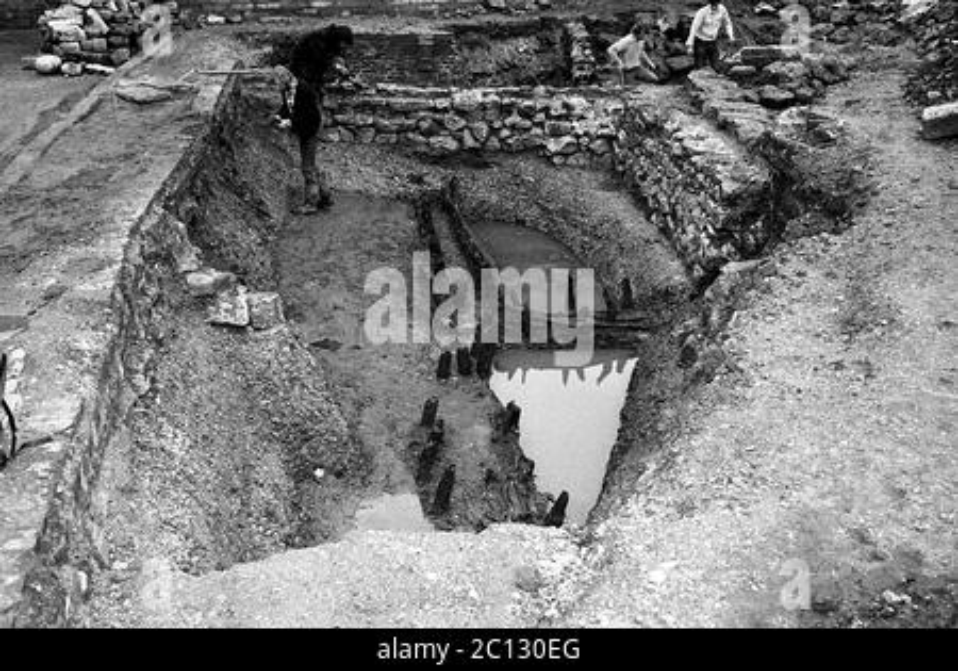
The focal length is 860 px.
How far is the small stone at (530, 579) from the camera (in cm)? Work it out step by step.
Opposite edges: (513, 580), (544, 580)
True size ~ 15.6 cm
Size in pixels = 544 - 513 = 31 px
Depth = focal length * true size / size in pixels = 860 * 15.6 / 31 = 432.8 cm
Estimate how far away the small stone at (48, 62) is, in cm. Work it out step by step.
Opposite edges: (32, 64), (62, 64)
True size ~ 40.2 cm
Size in pixels = 62 - 32 = 30 px
Depth = focal length * true size / size in pixels = 860 * 40.2 / 30 = 1152.4 cm
